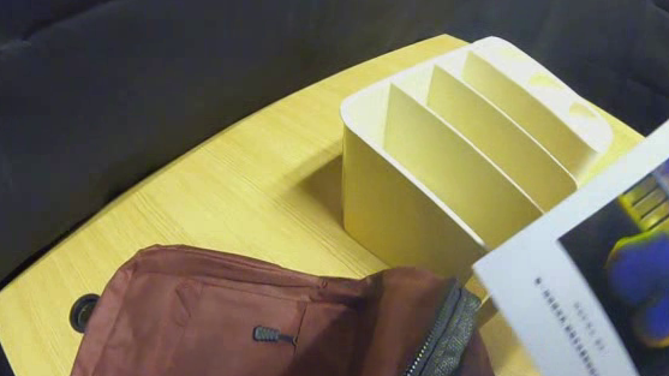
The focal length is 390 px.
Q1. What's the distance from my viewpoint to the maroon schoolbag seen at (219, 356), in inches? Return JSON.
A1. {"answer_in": 11.1}

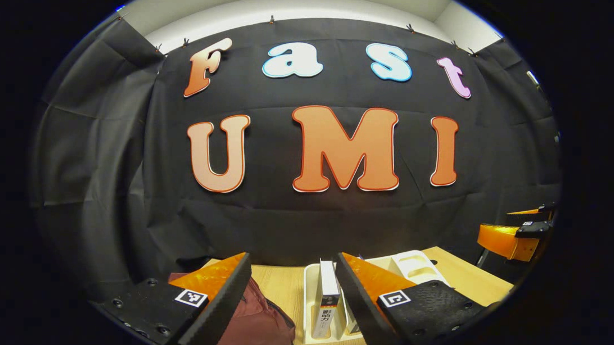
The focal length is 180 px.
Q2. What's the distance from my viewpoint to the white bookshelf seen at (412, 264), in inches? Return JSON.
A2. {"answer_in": 16.9}

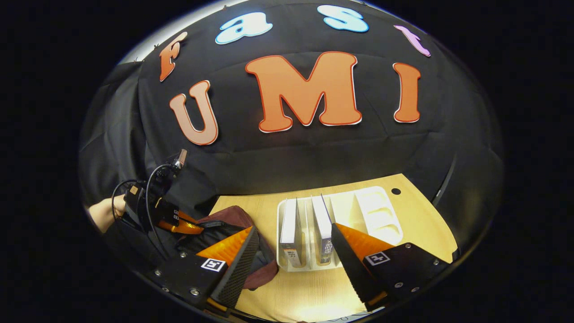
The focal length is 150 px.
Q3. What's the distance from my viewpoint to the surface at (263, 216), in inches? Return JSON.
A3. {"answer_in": 24.4}

